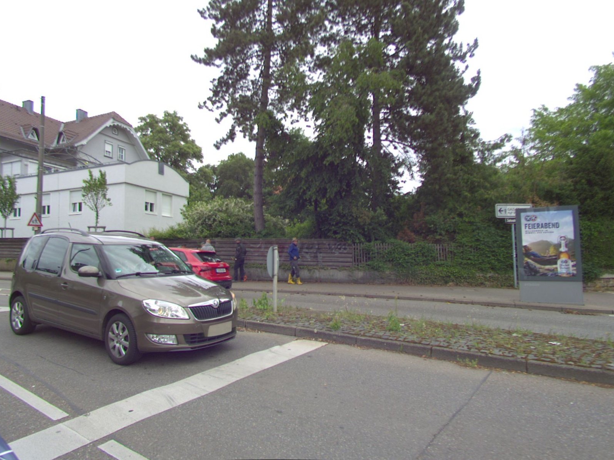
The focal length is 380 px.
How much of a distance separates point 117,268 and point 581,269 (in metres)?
11.1

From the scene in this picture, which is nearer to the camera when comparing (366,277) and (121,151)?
(366,277)

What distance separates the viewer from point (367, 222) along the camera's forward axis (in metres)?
15.8

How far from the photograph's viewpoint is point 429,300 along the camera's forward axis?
37.5 feet

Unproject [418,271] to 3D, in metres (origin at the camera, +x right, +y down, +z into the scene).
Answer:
(4.29, 1.56, 15.24)

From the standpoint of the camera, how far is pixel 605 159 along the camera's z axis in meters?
15.4

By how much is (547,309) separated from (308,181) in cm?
856

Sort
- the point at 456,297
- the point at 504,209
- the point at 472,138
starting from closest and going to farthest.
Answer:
the point at 456,297 < the point at 504,209 < the point at 472,138

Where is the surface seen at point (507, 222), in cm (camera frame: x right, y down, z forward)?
(777, -30, 1560)

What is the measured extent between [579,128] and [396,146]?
889 cm

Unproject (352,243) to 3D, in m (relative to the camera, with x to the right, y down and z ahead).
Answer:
(1.78, 0.53, 15.50)

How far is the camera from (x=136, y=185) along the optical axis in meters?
24.8

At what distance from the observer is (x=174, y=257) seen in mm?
5856

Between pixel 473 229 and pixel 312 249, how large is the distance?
20.9 ft

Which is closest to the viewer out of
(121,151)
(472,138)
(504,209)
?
(504,209)

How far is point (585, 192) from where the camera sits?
51.7ft

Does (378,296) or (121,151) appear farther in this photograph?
(121,151)

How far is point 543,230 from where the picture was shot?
1084cm

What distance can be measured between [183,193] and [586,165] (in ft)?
81.7

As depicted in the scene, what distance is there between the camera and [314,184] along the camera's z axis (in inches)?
581

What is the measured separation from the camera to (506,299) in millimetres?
11375

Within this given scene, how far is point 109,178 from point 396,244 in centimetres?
1907
